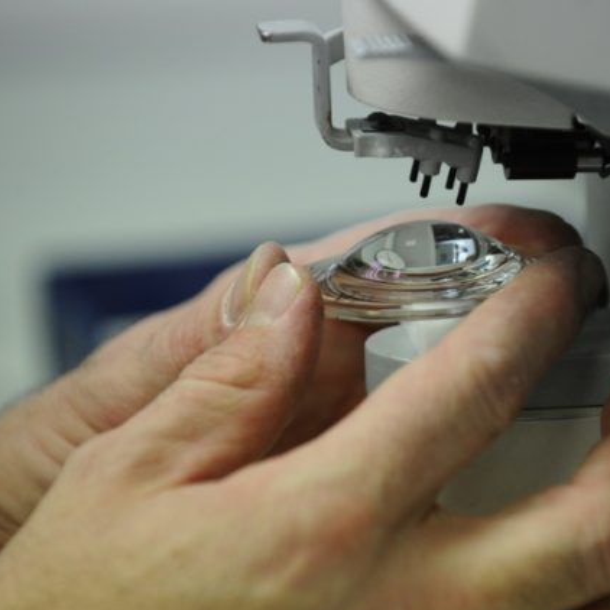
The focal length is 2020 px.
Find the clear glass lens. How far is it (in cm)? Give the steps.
Location: (415, 273)
Endpoints: (320, 286), (522, 259)
Size in the image = sqrt((522 - 320)^2 + (286 - 259)^2) = 204 px
Physical size ≈ 6.3 cm
Depth = focal length * physical size / size in the image = 2020 * 6.3 / 204 = 62.4 cm
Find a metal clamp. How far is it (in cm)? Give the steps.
Location: (320, 70)
Endpoints: (295, 20), (347, 149)
Size in the image = sqrt((347 - 295)^2 + (149 - 20)^2) = 139 px
Physical size ≈ 4.4 cm
Depth = focal length * physical size / size in the image = 2020 * 4.4 / 139 = 63.9 cm
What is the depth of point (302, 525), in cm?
53.9
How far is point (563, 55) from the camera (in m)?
0.527
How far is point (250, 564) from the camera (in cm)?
54.1
